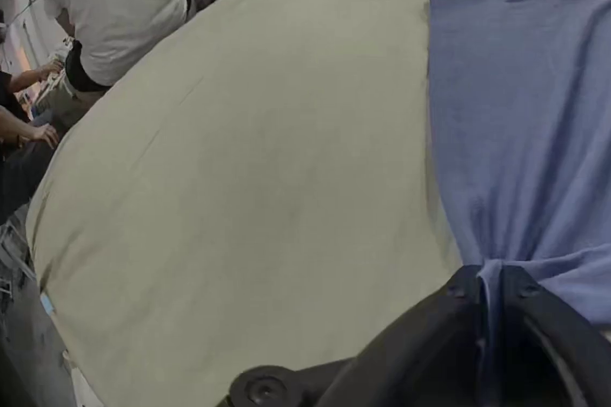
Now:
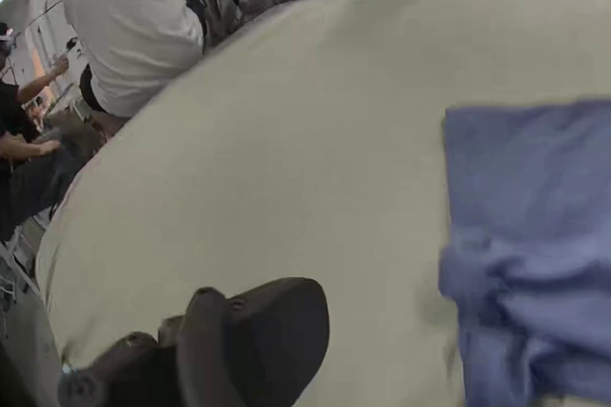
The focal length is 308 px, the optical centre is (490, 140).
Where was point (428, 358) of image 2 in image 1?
[363, 207]
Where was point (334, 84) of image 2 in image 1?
[311, 17]
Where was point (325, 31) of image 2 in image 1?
out of view
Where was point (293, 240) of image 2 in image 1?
[258, 126]
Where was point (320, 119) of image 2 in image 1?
[295, 41]
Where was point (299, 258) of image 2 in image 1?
[261, 139]
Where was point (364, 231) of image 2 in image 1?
[322, 111]
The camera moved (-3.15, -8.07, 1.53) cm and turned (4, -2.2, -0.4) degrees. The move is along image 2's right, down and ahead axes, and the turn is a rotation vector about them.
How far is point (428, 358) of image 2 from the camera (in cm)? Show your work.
Match in image 1: (363, 207)
Lens distortion: too large to triangulate
Depth ≈ 15.5 cm
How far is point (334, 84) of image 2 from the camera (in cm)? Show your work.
Match in image 1: (311, 17)
Lens distortion: too large to triangulate
Depth ≈ 40.3 cm
